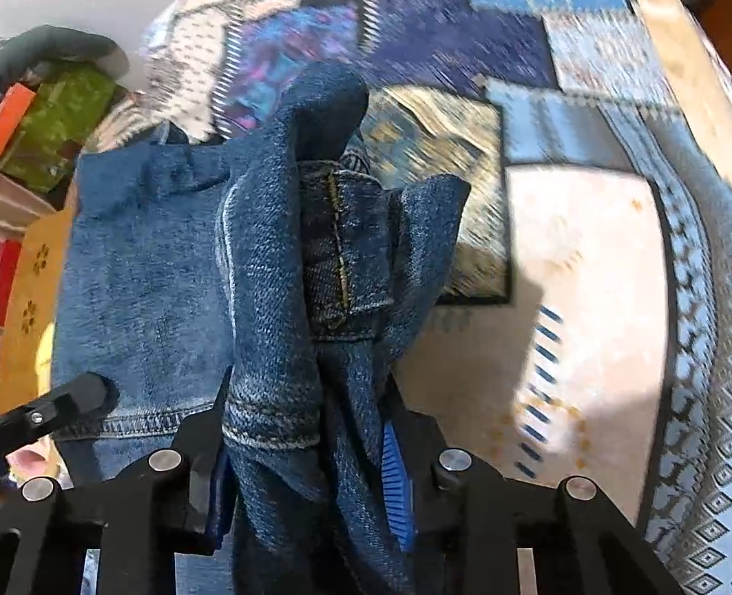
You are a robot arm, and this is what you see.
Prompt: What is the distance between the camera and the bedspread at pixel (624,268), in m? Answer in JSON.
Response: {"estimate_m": 0.182}

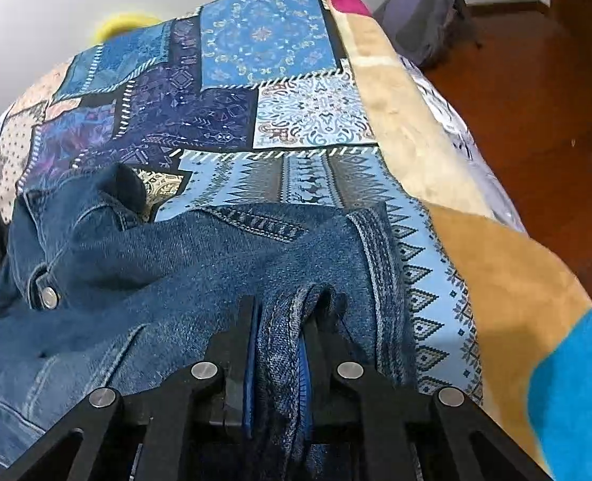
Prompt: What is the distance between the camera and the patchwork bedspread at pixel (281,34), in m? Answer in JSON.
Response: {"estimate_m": 0.404}

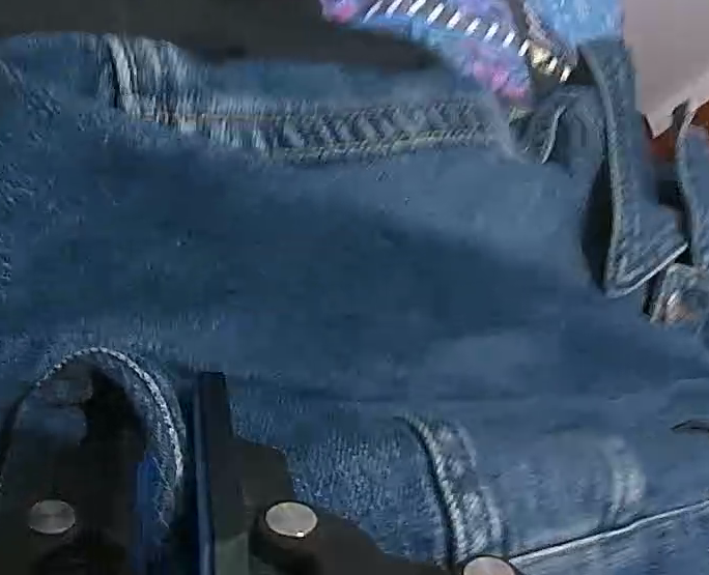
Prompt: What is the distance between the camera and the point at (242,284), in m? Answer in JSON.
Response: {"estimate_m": 0.117}

